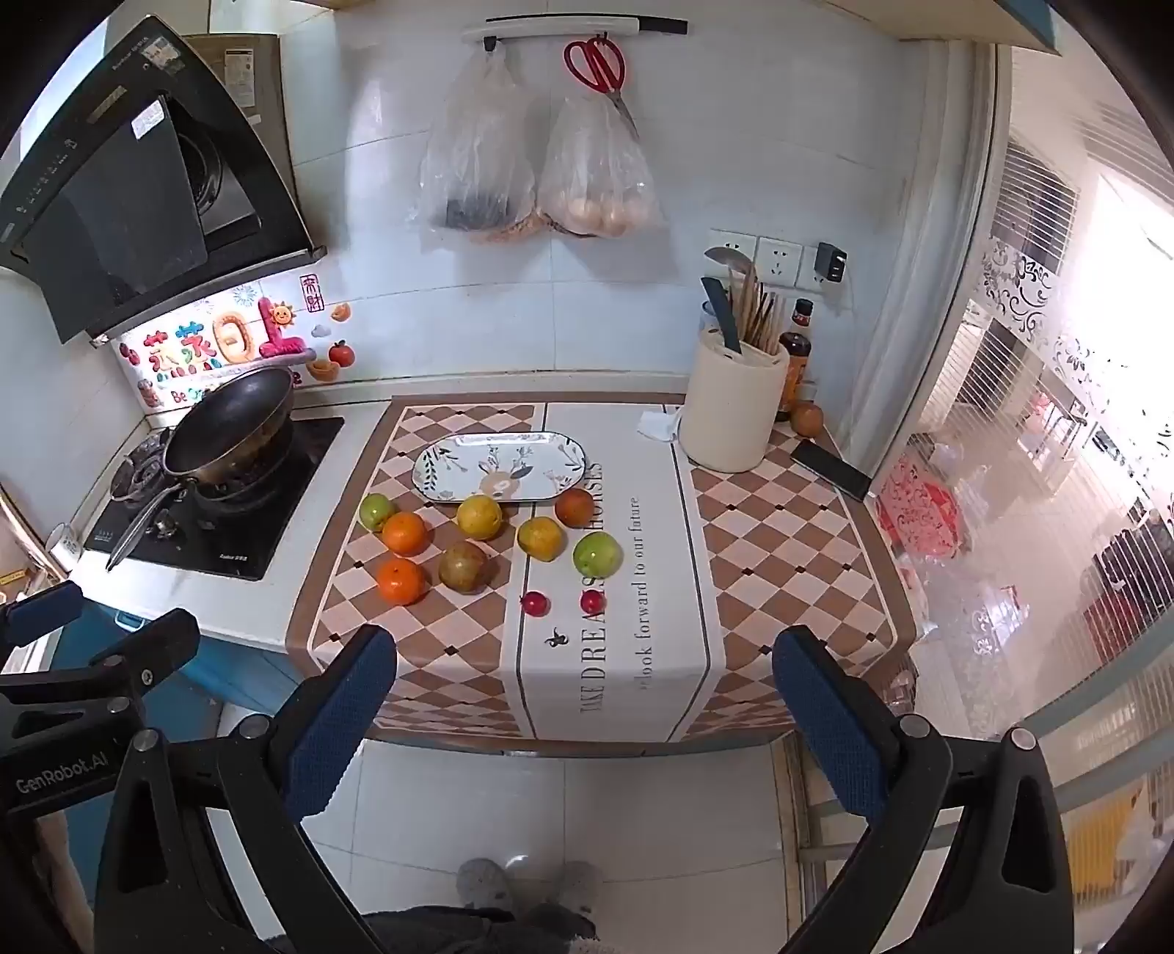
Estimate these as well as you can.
1. Which would need a smaller patch of clear table to be put down, the green apple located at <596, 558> or the beige container located at <731, 402>?
the green apple
2. Suppose the black pan located at <221, 435> and a cup placed at the exact middle of the image trade positions. Which way does the black pan located at <221, 435> travel, left or right?
right
3. If both were equally far from the lens, would the green apple block more of the view behind it than the beige container located at <731, 402>?
no
4. To spot the black pan located at <221, 435> near the end of an edge-to-edge sweep of the photo, should the sweep begin at the left or right edge?
right
